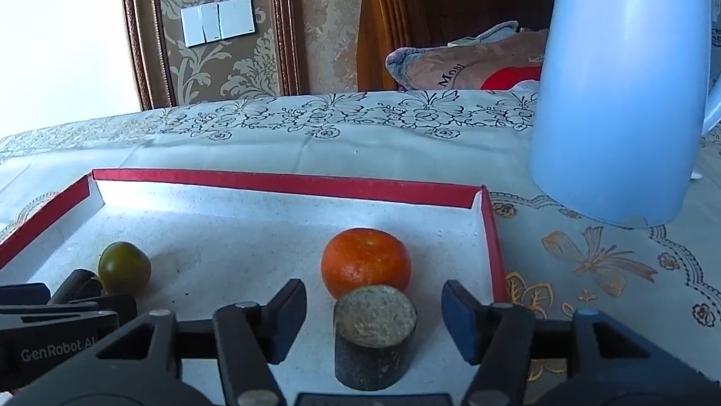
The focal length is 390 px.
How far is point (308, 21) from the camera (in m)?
0.993
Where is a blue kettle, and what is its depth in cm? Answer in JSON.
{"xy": [633, 79], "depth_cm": 20.7}
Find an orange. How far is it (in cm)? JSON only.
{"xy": [366, 262], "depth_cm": 17.6}
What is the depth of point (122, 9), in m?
0.620
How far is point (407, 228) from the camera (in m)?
0.242
